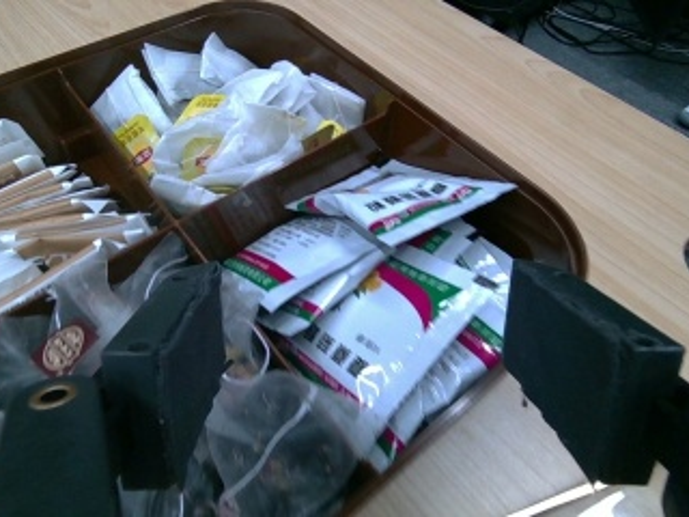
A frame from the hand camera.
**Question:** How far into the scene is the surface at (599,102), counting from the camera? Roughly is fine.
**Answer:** Approximately 34 centimetres.

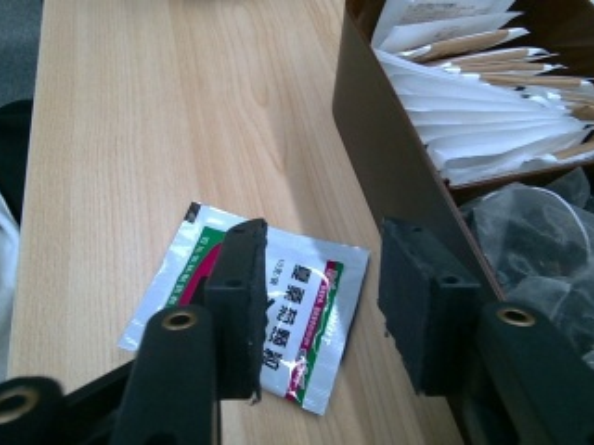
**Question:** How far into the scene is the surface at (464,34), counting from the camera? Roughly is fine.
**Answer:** Approximately 20 centimetres.

